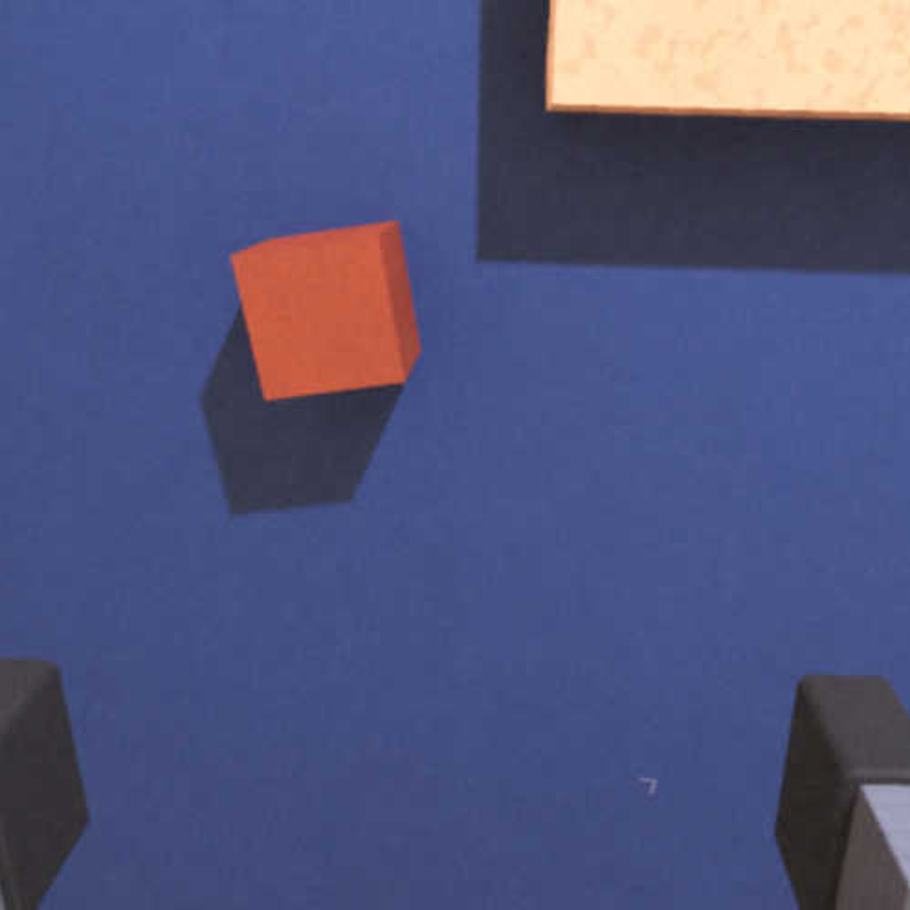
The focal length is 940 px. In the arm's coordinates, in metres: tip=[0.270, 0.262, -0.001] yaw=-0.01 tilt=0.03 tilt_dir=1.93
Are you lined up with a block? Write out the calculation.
Block: pixel (329, 310)
Spot straight below the gripper: (467, 519)
Offset right in the picture ≈ -0.019 m
Offset up in the picture ≈ 0.043 m
Picture right, in the arm's axes = (cos(yaw), sin(yaw)) = (cos(-0.01), sin(-0.01)) = (1.000, -0.010)
Picture up, in the arm's axes = (-sin(yaw), cos(yaw)) = (0.010, 1.000)
Move = offset right * picture right + offset up * picture up = -0.019 * (1.000, -0.010) + 0.043 * (0.010, 1.000) = (-0.019, 0.043) m
Target = tip + move = (0.270, 0.262) + (-0.019, 0.043) = (0.251, 0.305) m
Length of the move = sqrt((-0.019)^2 + 0.043^2) = 0.047 m
Lined up (within 0.02 m)? 0.047 >= 0.02, so no
